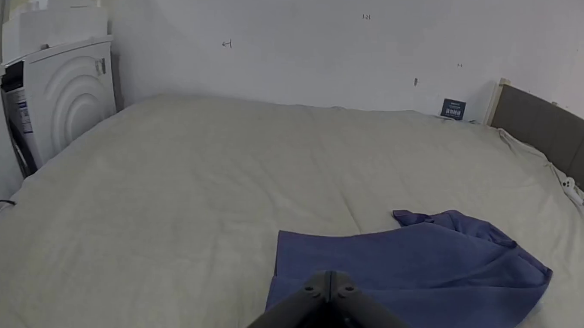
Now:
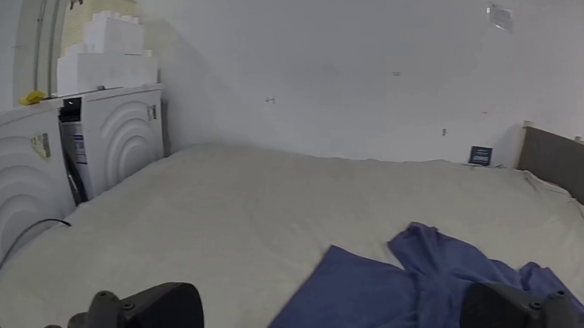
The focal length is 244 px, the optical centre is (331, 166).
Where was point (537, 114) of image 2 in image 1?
[514, 74]
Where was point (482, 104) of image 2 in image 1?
[458, 57]
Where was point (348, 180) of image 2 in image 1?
[311, 129]
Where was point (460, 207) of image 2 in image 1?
[433, 162]
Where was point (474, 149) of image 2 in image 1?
[446, 102]
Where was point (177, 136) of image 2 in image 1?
[130, 88]
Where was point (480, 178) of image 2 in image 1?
[453, 133]
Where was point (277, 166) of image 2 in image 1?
[232, 115]
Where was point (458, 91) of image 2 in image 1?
[434, 41]
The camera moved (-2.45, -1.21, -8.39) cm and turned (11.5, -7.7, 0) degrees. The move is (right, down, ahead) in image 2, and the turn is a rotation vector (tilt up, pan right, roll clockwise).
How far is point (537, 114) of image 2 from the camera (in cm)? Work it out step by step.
Match in image 1: (514, 74)
Lens distortion: too large to triangulate
Estimated depth ≈ 130.0 cm
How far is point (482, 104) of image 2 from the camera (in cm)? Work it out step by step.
Match in image 1: (458, 57)
Lens distortion: too large to triangulate
Estimated depth ≈ 127.7 cm
